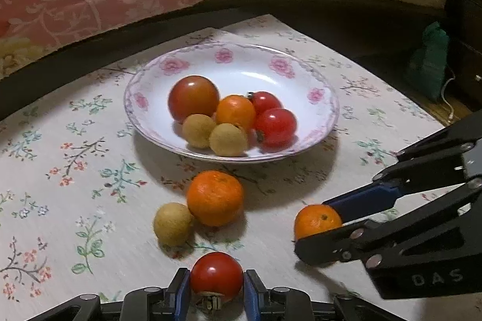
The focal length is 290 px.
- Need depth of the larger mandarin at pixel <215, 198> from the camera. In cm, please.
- 17.2 cm.
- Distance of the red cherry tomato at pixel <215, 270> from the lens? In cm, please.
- 13.4 cm.
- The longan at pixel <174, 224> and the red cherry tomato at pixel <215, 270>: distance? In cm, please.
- 4.6 cm.
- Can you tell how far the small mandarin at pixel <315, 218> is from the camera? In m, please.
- 0.165 m.
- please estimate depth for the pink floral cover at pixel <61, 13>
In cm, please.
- 22.6 cm.
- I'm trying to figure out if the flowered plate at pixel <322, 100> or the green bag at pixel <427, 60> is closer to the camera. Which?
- The flowered plate.
